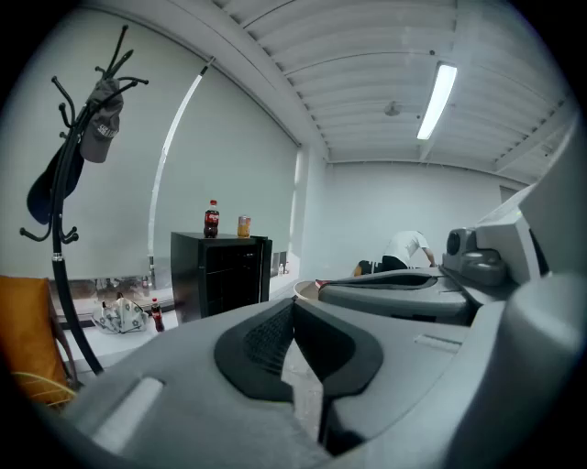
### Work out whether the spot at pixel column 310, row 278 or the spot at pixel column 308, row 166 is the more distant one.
Looks like the spot at pixel column 310, row 278.

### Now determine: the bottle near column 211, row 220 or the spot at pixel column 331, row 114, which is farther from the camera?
The spot at pixel column 331, row 114 is farther.

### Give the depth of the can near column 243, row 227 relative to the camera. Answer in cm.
Maybe 70 cm.

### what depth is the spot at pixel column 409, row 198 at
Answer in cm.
225 cm.

